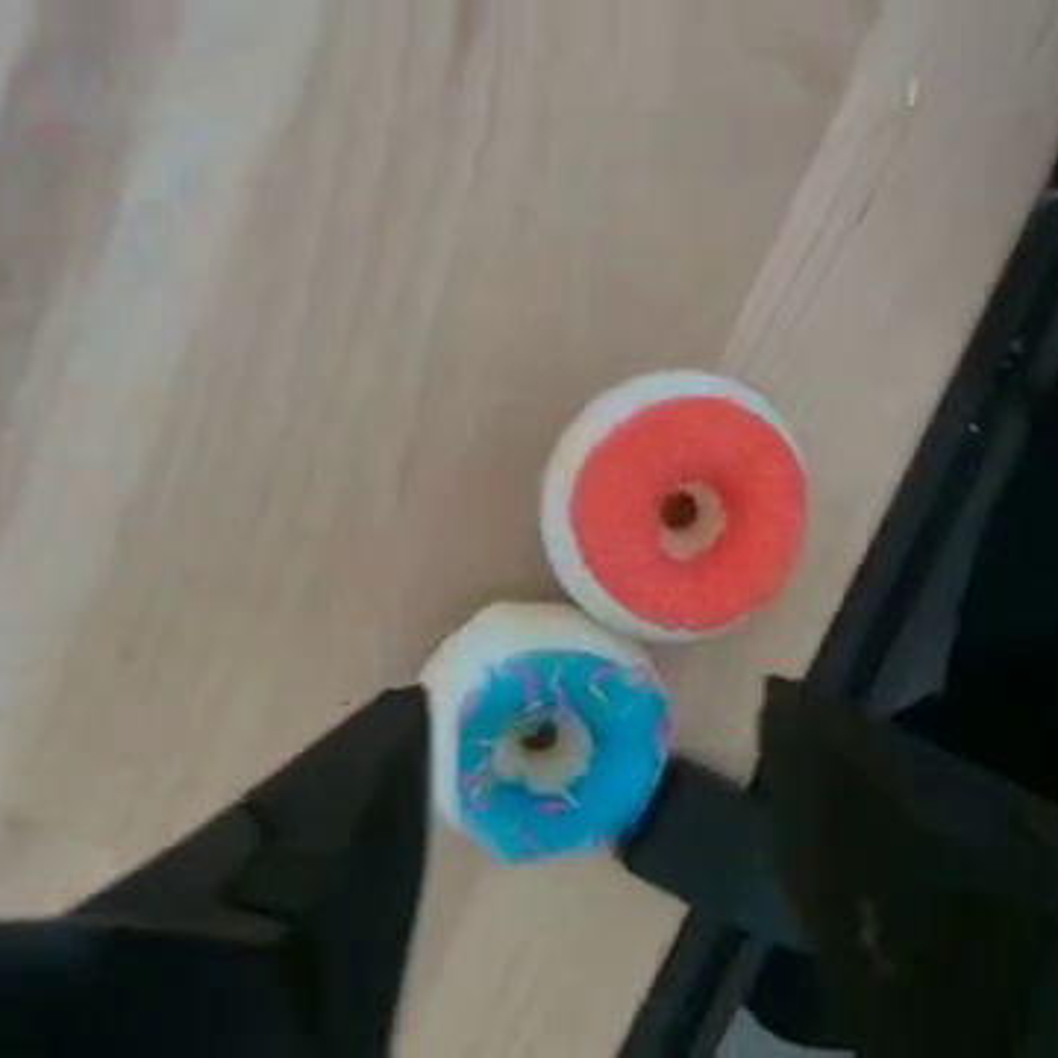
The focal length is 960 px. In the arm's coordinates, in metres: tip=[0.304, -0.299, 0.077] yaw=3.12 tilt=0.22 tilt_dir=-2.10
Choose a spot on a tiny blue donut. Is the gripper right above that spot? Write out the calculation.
Tiny blue donut: pixel (545, 695)
Spot straight below the gripper: (507, 573)
Error right in the image ≈ 0.004 m
Error up in the image ≈ -0.018 m
Image right, in the arm's axes = (cos(yaw), sin(yaw)) = (cos(3.12), sin(3.12)) = (-1.000, 0.022)
Image up, in the arm's axes = (-sin(yaw), cos(yaw)) = (-0.022, -1.000)
Move = error right × image right + error up × image up = 0.004 × (-1.000, 0.022) + (-0.018) × (-0.022, -1.000) = (-0.004, 0.018) m
New position = tip + move = (0.304, -0.299) + (-0.004, 0.018) = (0.300, -0.281) m
Length of the move = √((-0.004)² + 0.018²) = 0.018 m
Lined up (within 0.02 m)? 0.018 < 0.02, so yes
